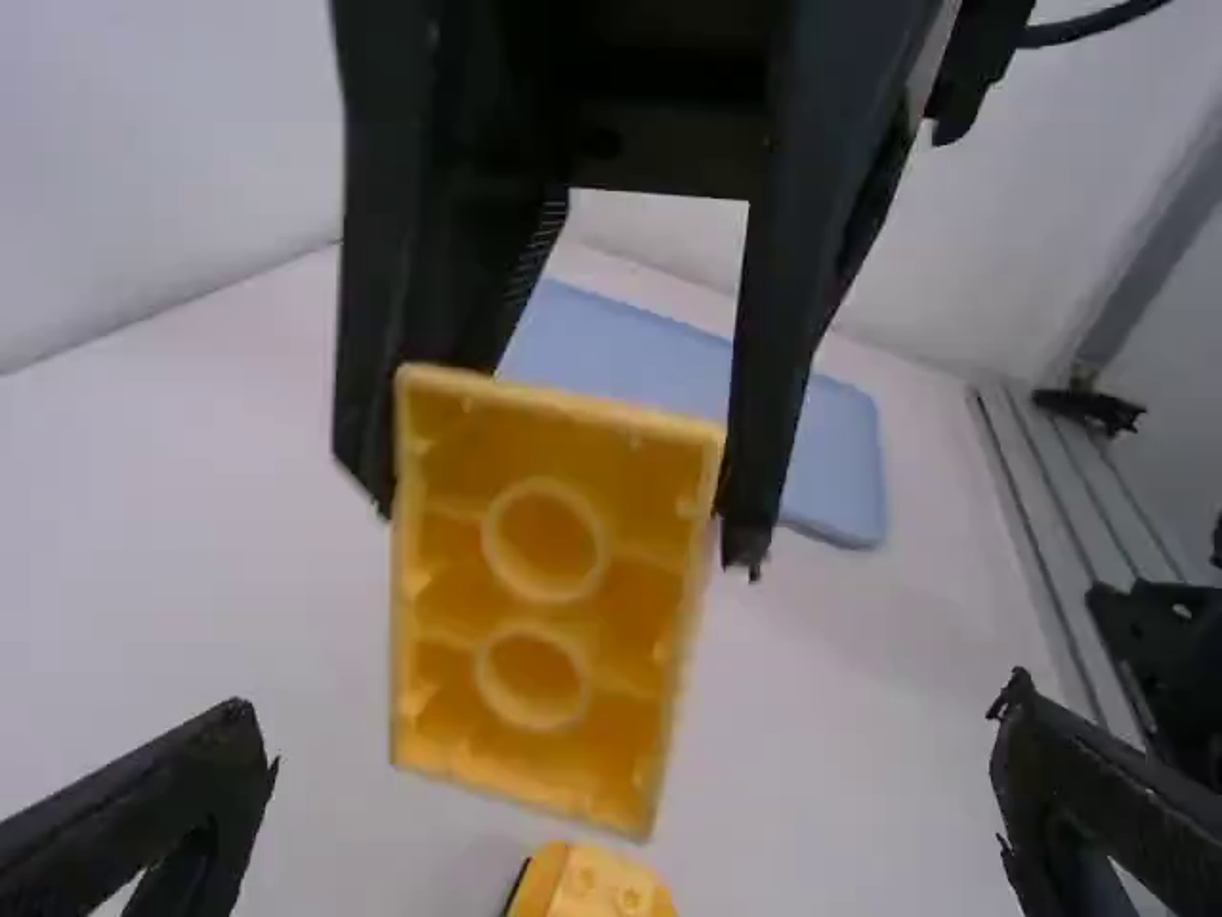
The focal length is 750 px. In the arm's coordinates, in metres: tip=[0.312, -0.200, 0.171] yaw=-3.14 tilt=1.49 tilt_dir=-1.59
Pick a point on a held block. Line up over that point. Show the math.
Held block: pixel (543, 595)
Spot straight below the gripper: (631, 736)
Offset right in the picture ≈ -0.014 m
Offset up in the picture ≈ -0.002 m
Picture right, in the arm's axes = (cos(yaw), sin(yaw)) = (cos(-3.14), sin(-3.14)) = (-1.000, -0.002)
Picture up, in the arm's axes = (-sin(yaw), cos(yaw)) = (0.002, -1.000)
Move = offset right · picture right + offset up · picture up = -0.014 · (-1.000, -0.002) + (-0.002) · (0.002, -1.000) = (0.014, 0.002) m
Goal = tip + move = (0.312, -0.200) + (0.014, 0.002) = (0.326, -0.198) m
Length of the move = √(0.014² + 0.002²) = 0.014 m
Lined up before moving (within 0.02 m)? 0.014 < 0.02, so yes
